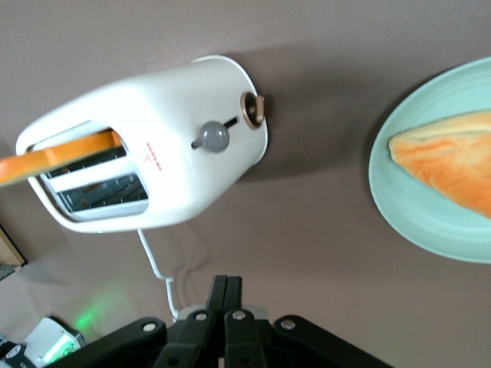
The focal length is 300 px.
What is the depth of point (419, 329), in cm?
39.2
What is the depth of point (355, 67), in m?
0.286
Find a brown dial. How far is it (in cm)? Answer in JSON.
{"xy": [253, 109], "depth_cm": 30.1}
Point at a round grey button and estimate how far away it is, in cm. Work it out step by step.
Location: (212, 136)
Endpoints: (198, 134), (229, 140)
Size in the image = √((229 - 198)² + (140 - 134)²) = 32 px
True size ≈ 2.3 cm
Depth = focal length × true size / size in the image = 300 × 2.3 / 32 = 21.6 cm
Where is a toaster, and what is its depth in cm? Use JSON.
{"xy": [169, 138], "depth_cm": 21.5}
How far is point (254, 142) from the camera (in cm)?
30.9
